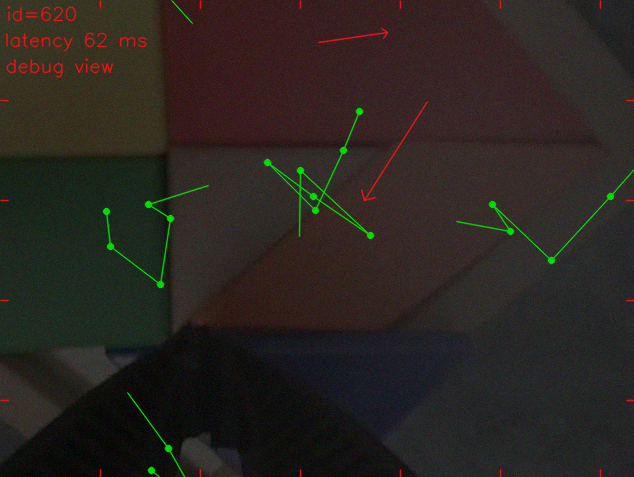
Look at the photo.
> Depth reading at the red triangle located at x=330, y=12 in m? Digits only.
0.106
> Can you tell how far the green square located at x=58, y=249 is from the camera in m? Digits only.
0.117
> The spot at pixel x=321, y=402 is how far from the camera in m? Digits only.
0.103
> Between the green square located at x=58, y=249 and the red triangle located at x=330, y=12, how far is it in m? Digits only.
0.060
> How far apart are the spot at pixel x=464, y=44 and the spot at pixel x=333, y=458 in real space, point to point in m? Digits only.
0.064
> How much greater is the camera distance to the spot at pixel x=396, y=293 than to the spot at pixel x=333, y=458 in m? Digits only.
0.030
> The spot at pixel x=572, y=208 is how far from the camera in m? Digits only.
0.121
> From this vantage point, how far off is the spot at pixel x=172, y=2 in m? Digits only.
0.103
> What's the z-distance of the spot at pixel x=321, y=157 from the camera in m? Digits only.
0.115
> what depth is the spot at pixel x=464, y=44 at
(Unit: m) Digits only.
0.109
